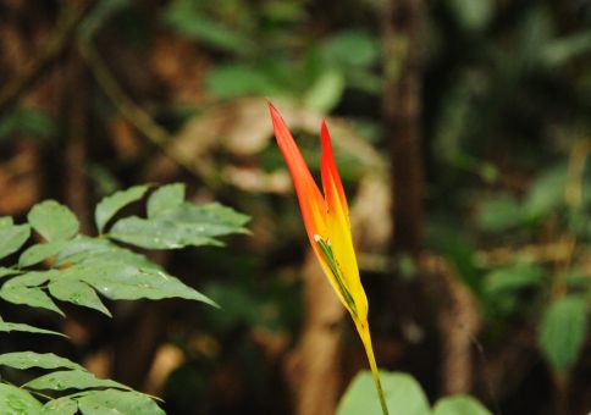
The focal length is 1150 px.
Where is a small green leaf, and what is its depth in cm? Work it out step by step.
Pixel: (132, 282)
Opposite edges: (65, 270), (216, 305)
Size in pixels = sqrt((216 - 65)^2 + (305 - 270)^2) = 155 px
Real size ≈ 6.5 cm
Depth = focal length * real size / size in pixels = 1150 * 6.5 / 155 = 48.2 cm
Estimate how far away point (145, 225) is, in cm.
54.3
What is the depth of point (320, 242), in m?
0.476
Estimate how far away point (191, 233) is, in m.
0.541
